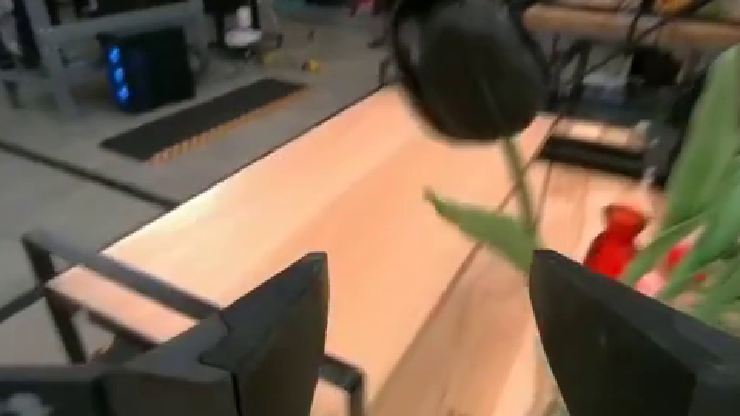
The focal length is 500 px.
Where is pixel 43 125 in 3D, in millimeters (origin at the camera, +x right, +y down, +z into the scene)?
(-1852, -471, 2867)

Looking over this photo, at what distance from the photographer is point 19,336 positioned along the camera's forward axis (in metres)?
1.530

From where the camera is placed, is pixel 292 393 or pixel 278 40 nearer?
pixel 292 393

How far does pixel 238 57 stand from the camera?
4.053m

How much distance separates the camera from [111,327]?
25.6cm

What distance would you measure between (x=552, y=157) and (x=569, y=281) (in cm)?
70.6

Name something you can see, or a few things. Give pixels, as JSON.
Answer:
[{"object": "dark tulip", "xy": [466, 59]}]

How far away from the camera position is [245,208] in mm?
349

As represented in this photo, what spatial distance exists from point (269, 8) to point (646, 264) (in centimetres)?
462.1

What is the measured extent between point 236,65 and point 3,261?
2.444 m

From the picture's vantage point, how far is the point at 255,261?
0.299 m

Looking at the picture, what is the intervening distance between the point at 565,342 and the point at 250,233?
258 millimetres

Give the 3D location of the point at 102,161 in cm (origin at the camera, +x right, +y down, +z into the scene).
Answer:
(-132.2, -23.5, 250.0)

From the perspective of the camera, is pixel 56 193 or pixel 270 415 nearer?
pixel 270 415

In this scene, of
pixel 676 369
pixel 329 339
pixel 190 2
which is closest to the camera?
pixel 676 369

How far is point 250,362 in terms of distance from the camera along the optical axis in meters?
0.063

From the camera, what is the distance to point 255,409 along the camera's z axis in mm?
65

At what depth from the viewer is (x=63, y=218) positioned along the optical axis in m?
2.067
